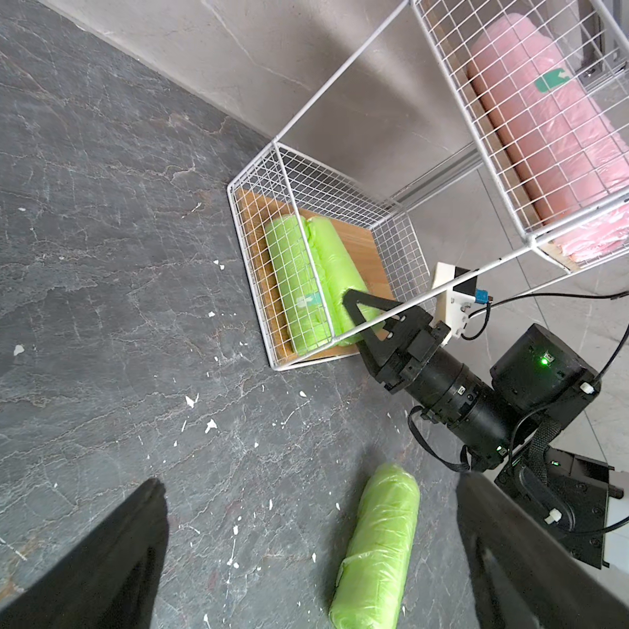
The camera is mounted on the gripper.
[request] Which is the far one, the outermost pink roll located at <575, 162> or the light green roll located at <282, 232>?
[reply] light green roll
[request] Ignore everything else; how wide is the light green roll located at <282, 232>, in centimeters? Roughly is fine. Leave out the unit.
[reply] 4
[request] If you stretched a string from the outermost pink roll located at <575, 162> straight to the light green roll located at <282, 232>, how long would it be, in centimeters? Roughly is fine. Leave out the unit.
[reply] 24
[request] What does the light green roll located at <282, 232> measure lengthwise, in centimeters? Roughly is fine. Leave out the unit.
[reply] 13
